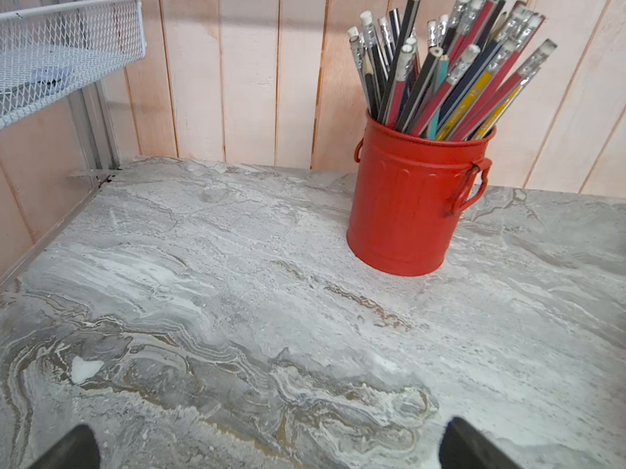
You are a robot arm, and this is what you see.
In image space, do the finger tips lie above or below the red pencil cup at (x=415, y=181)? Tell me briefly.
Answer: The finger tips appear below the red pencil cup at (x=415, y=181) in the frame.
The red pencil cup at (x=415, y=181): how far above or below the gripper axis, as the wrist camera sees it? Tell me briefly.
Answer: 0.9 centimeters up relative to the gripper axis.
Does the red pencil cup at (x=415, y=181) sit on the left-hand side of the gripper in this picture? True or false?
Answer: false
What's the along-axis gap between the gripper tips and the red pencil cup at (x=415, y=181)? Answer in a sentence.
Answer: I'd say 17.9 centimeters.
